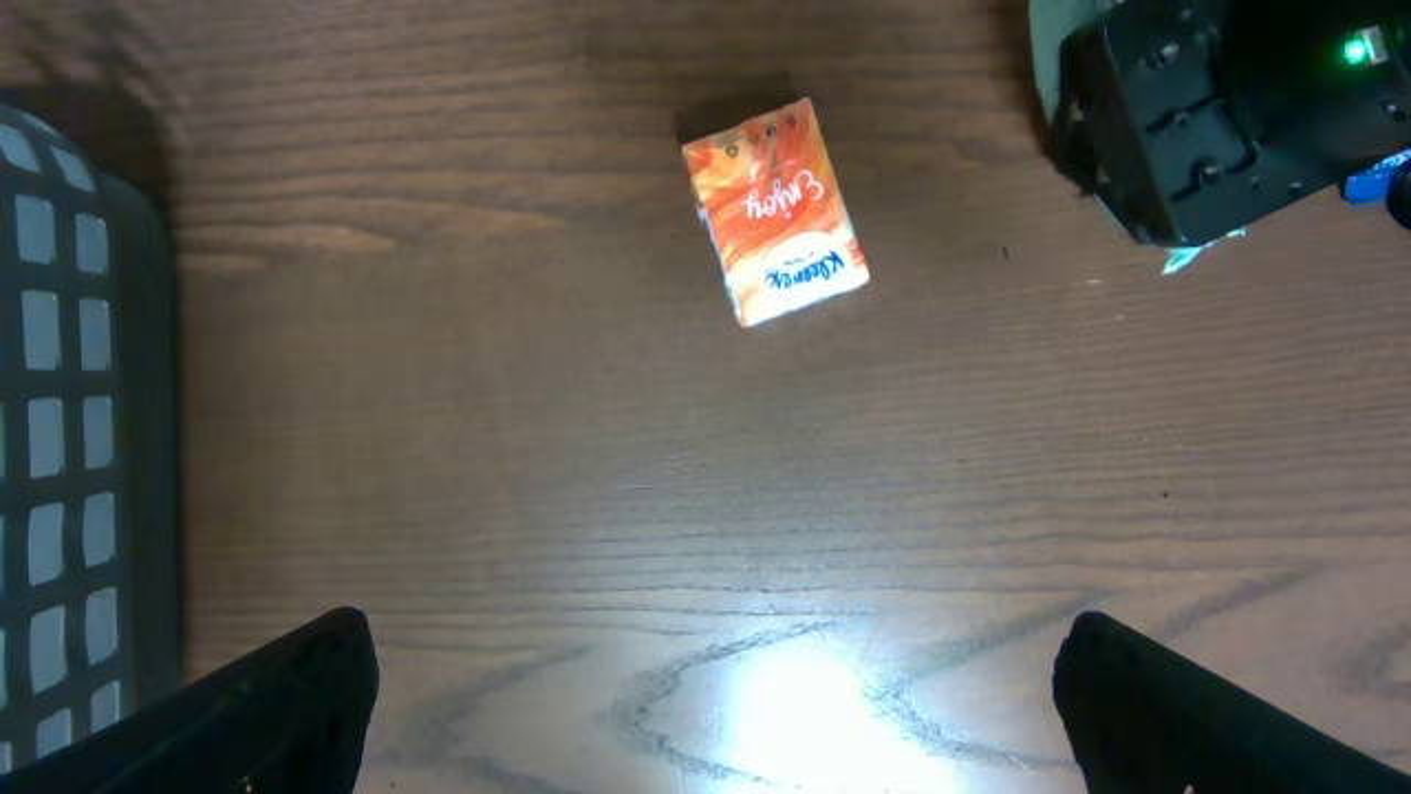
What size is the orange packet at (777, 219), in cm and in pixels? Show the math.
Physical size ~ 7.3 cm
Opposite edges: (742, 123), (808, 304)
Size in the image = sqrt((808 - 742)**2 + (304 - 123)**2) = 193 px
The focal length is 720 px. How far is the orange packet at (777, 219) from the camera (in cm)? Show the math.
Depth = focal length * physical size / size in the image = 720 * 7.3 / 193 = 27.2 cm
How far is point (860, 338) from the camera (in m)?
0.301
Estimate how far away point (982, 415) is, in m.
0.299
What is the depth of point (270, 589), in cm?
31.9
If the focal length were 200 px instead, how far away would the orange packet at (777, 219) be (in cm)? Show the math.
Depth = focal length * physical size / size in the image = 200 * 7.3 / 193 = 7.6 cm
